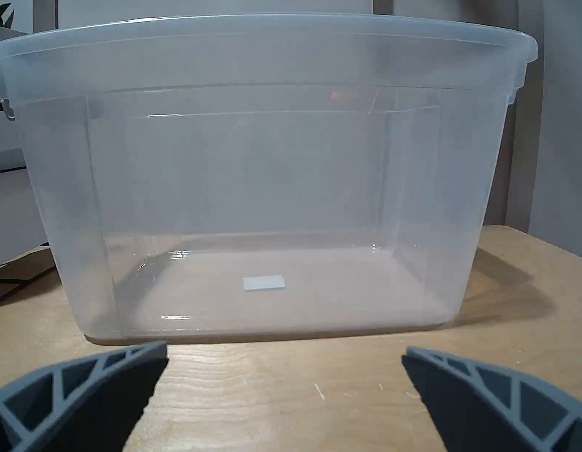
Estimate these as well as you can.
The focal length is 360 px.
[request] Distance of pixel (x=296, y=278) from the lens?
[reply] About 269 millimetres
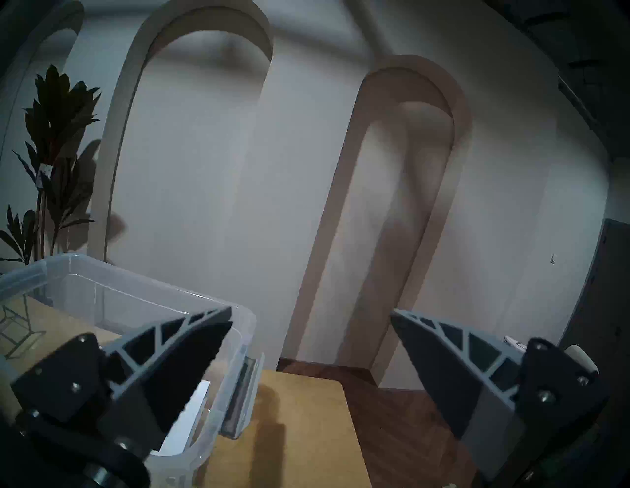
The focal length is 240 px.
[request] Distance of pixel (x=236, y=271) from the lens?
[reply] About 1380 millimetres
